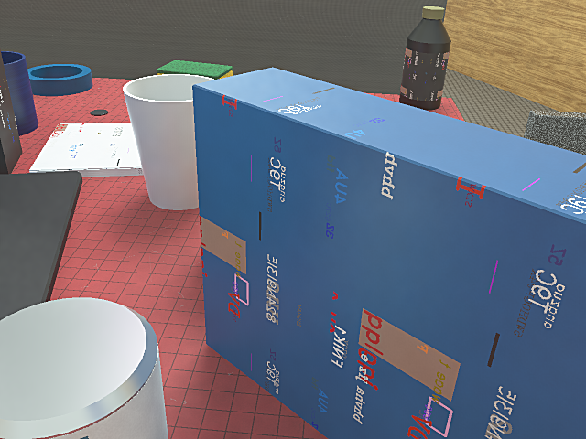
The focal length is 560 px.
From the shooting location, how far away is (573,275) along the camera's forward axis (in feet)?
0.595

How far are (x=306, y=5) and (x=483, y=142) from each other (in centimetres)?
93.1

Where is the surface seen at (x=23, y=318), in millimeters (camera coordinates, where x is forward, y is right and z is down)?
(226, -109, 40)

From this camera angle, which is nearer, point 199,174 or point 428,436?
point 428,436

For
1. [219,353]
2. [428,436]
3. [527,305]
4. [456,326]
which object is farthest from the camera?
[219,353]

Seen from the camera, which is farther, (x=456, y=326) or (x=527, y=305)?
(x=456, y=326)

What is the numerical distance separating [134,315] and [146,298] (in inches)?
7.62

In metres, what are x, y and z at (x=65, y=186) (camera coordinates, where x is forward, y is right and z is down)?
(0.550, -0.224, -0.033)

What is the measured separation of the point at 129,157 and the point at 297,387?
0.393 m

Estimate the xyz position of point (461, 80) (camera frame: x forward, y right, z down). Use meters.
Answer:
(3.737, 1.130, -0.934)

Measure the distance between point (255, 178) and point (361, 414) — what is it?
0.430 ft

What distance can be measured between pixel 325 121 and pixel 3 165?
0.460m

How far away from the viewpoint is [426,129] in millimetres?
242

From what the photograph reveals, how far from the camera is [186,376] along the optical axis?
35.0 centimetres

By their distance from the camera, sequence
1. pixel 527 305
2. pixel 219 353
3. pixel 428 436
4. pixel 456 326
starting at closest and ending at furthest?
pixel 527 305
pixel 456 326
pixel 428 436
pixel 219 353

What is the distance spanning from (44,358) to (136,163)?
1.398ft

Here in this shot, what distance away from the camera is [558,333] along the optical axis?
0.192m

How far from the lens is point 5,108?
0.595 meters

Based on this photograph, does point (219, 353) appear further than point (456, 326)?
Yes

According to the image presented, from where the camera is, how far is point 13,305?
1.270 ft

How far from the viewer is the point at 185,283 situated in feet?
1.429

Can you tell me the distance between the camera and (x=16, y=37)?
1.153 metres

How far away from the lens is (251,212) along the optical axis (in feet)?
0.955
